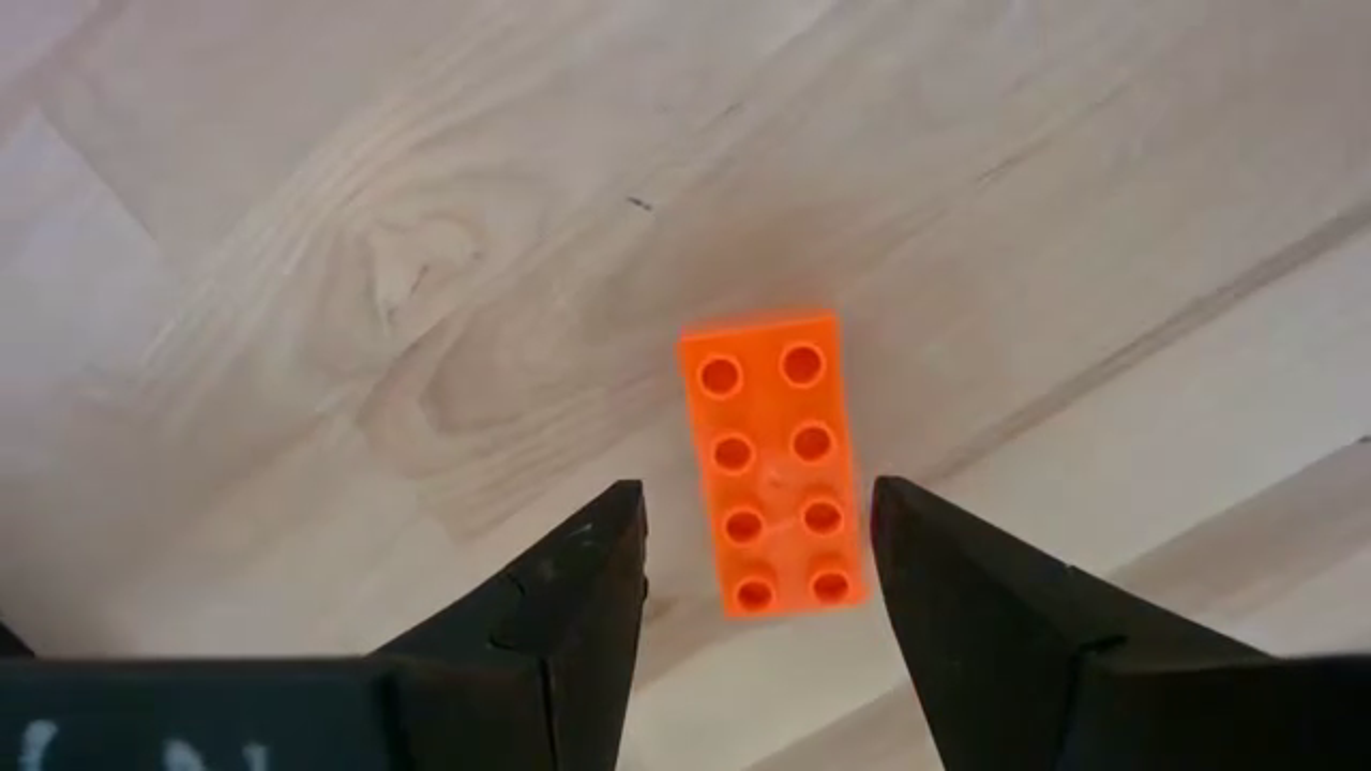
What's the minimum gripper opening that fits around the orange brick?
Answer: about 2.6 cm
